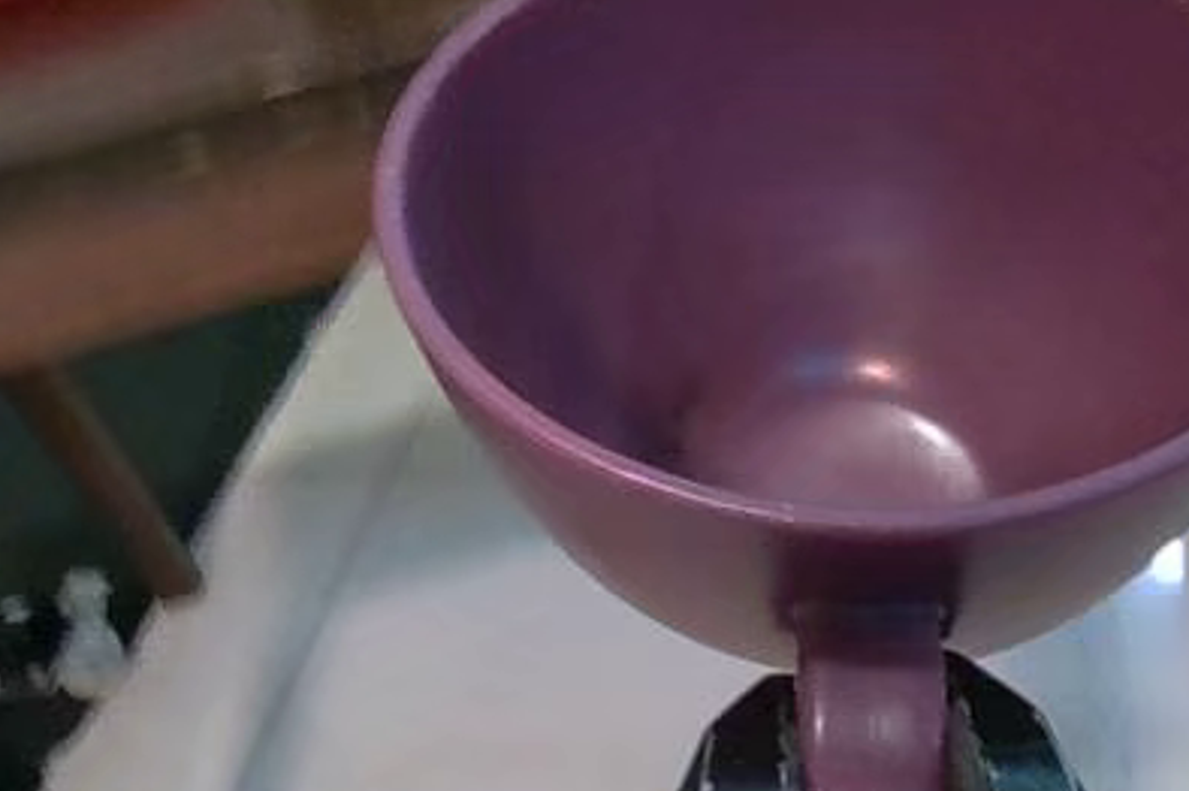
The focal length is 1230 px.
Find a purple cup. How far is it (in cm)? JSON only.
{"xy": [870, 258], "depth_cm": 16.4}
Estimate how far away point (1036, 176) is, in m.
0.147
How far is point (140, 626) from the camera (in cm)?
109.4
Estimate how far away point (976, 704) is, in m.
0.092
